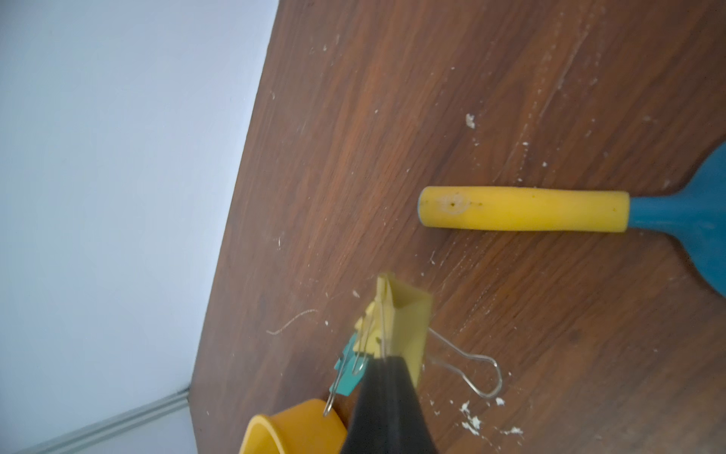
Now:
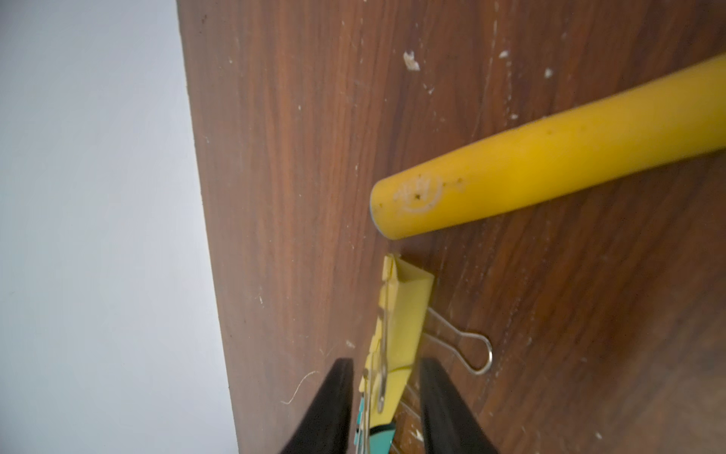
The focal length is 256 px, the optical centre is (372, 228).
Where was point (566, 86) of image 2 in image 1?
[550, 175]
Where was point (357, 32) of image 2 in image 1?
[440, 84]
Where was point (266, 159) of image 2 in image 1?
[330, 135]
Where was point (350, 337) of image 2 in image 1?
[357, 289]
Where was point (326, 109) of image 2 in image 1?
[398, 122]
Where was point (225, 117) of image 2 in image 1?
[301, 87]
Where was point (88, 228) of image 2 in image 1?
[147, 130]
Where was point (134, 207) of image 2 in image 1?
[189, 127]
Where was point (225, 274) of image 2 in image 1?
[246, 212]
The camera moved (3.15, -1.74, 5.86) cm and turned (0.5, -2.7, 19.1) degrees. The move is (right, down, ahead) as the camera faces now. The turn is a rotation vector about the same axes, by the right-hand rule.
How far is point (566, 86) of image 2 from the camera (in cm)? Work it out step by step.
Match in image 1: (550, 175)
Lens distortion: small, but non-square pixels can throw off triangulation
Depth ~ 7.5 cm
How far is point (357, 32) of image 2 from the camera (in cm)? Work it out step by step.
Match in image 1: (440, 84)
Lens distortion: small, but non-square pixels can throw off triangulation
Depth ~ 12.7 cm
